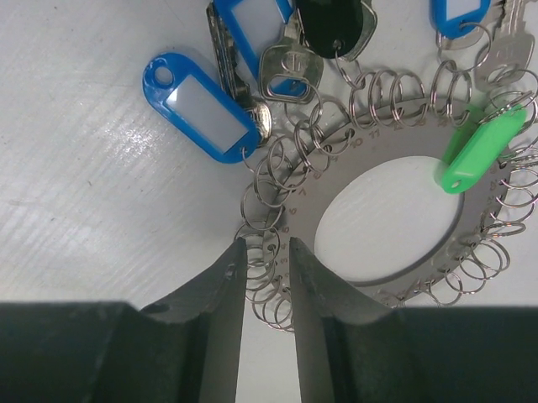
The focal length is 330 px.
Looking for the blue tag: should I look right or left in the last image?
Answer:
Left
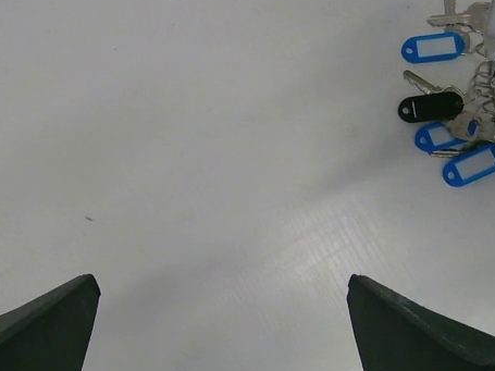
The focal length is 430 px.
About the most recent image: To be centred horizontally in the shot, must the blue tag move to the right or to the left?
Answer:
Left
